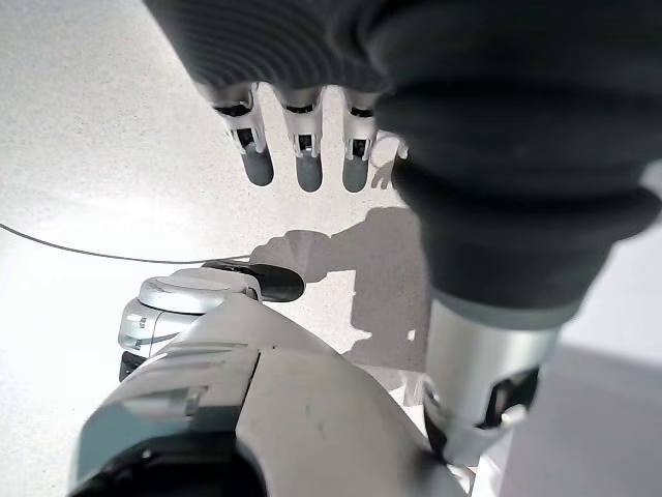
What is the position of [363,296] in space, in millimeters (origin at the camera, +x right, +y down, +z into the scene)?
(87, 49, 718)

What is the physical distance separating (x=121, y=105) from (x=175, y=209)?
0.658ft

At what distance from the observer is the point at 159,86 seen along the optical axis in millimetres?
584

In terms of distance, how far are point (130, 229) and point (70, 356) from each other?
10.16 inches

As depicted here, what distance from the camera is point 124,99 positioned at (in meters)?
0.576

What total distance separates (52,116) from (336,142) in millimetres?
517

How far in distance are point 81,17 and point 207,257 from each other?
46.4 cm

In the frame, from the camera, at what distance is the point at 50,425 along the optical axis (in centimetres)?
59.1

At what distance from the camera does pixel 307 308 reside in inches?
27.90

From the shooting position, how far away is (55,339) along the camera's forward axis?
58.3cm

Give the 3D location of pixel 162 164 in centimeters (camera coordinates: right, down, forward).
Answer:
(-30.3, -20.7, 59.6)

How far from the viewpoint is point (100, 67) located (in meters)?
0.566

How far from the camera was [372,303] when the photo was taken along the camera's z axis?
0.723m

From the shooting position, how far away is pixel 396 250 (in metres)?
0.718

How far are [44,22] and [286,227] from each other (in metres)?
0.536

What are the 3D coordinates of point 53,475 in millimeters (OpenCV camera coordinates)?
(-510, 376, 598)

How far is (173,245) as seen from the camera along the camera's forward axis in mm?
611

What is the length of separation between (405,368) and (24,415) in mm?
757
